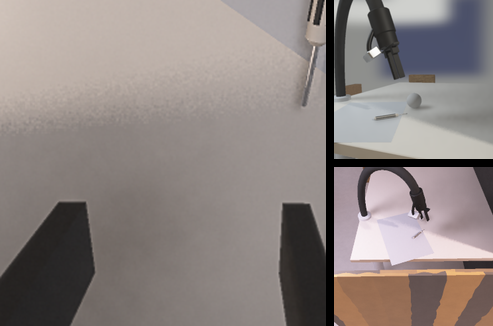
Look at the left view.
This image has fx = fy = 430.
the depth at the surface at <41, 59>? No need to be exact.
About 0.24 m
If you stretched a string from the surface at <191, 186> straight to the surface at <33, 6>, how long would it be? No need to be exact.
About 0.13 m
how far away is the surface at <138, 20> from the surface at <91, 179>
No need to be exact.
About 0.11 m
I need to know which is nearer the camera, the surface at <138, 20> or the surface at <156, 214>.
The surface at <138, 20>
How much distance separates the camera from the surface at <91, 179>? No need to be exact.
About 0.28 m
